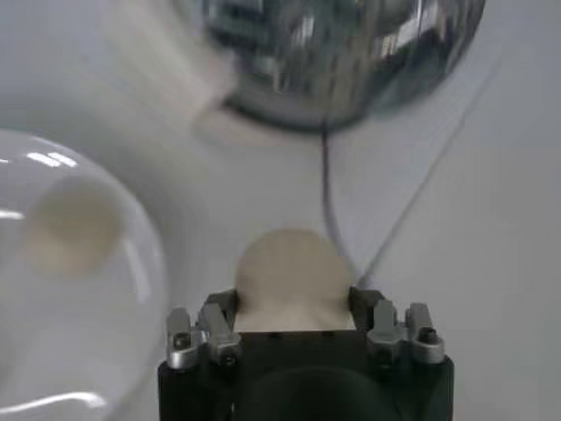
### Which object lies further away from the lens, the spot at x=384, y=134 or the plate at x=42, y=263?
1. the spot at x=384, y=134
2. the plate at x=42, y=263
1

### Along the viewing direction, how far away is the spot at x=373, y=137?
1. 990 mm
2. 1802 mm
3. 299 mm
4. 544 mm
4

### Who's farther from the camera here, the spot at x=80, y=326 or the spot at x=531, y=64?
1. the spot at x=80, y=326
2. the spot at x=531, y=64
2

